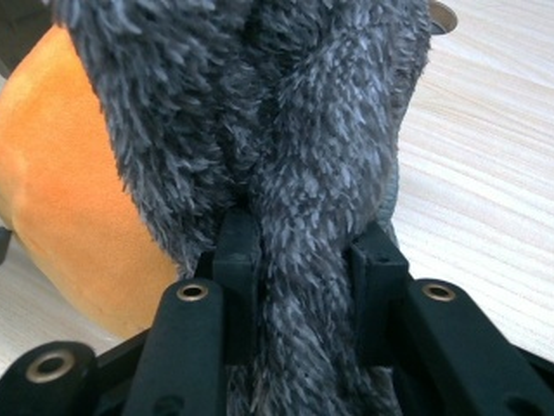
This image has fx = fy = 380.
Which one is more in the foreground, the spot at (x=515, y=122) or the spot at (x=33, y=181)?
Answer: the spot at (x=33, y=181)
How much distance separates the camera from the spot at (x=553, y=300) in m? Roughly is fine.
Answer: 0.20 metres
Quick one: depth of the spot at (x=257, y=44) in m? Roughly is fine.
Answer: 0.08 metres
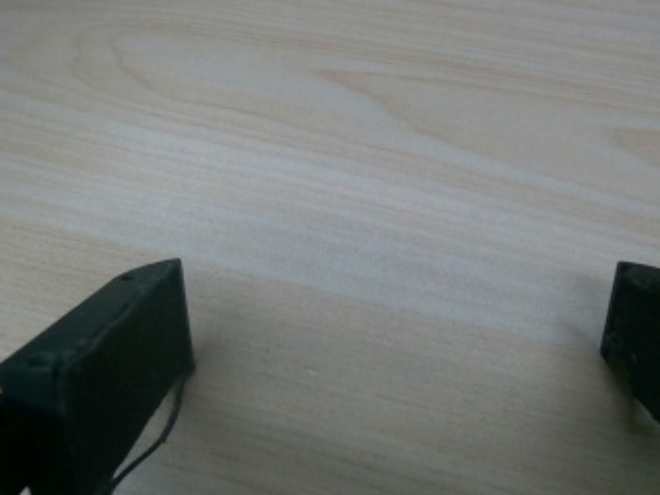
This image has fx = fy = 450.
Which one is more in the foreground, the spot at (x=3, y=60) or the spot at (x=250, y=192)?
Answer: the spot at (x=250, y=192)
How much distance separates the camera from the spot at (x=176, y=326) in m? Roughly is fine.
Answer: 0.08 metres
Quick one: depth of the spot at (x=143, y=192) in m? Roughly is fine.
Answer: 0.12 metres
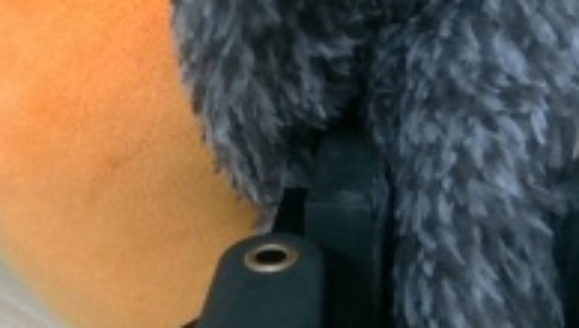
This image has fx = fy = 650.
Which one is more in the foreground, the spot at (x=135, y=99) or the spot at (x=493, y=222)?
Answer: the spot at (x=493, y=222)
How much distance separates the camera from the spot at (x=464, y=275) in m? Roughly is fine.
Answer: 0.07 metres
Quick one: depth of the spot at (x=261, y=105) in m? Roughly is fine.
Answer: 0.09 metres
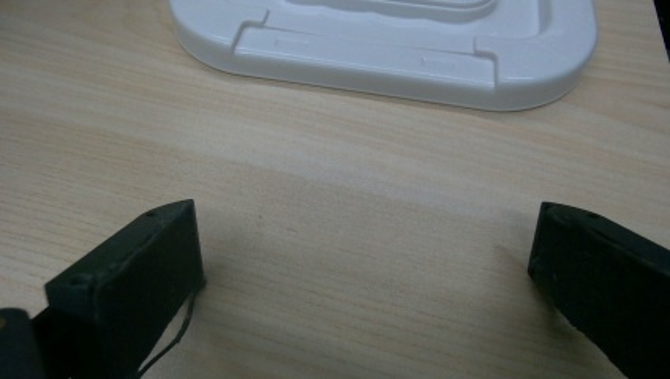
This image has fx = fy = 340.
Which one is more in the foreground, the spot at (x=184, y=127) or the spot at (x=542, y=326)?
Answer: the spot at (x=542, y=326)
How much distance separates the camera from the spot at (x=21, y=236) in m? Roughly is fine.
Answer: 0.10 metres
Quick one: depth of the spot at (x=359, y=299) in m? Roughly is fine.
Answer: 0.09 metres
